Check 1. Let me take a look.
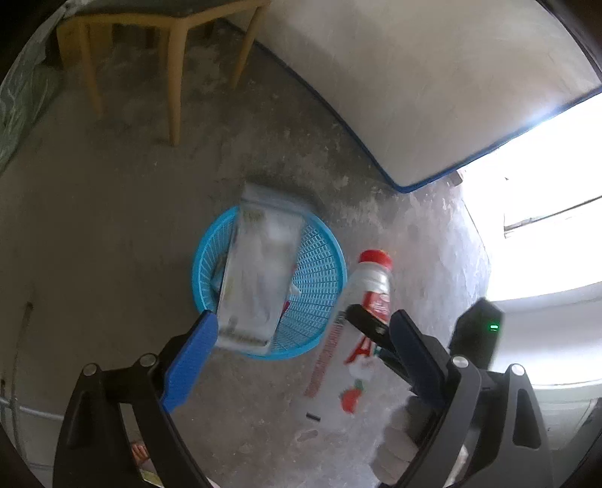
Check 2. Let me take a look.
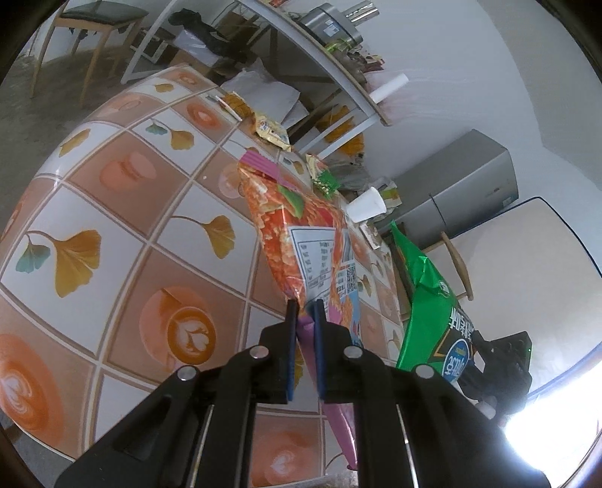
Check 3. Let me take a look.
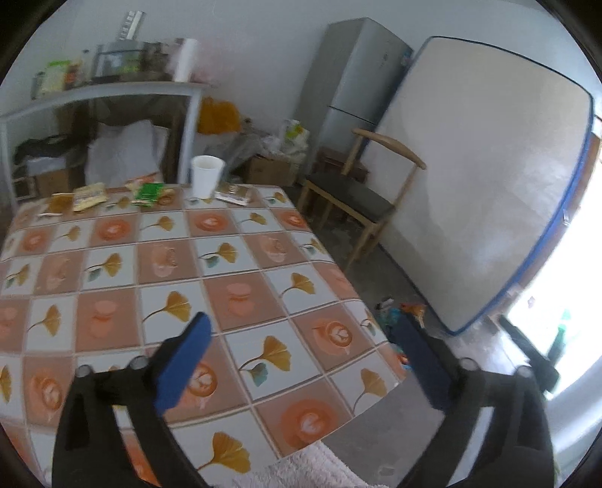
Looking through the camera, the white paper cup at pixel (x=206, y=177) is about 17.2in away.
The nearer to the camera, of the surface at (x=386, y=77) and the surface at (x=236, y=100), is the surface at (x=386, y=77).
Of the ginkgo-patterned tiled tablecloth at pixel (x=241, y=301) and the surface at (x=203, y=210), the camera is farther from the surface at (x=203, y=210).
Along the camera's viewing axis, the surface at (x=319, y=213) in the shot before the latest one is 5.6in out.
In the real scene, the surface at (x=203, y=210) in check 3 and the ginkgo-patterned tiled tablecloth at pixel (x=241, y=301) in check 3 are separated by 9.4in, point to point.
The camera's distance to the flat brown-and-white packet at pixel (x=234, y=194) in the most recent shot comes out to 19.2in.
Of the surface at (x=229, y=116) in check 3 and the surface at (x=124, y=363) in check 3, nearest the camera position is the surface at (x=124, y=363) in check 3.
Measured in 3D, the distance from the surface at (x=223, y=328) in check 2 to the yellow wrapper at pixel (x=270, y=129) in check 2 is 14.7in.
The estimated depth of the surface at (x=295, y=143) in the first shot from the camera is 26.4in.
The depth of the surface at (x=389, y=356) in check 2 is 14.2in.
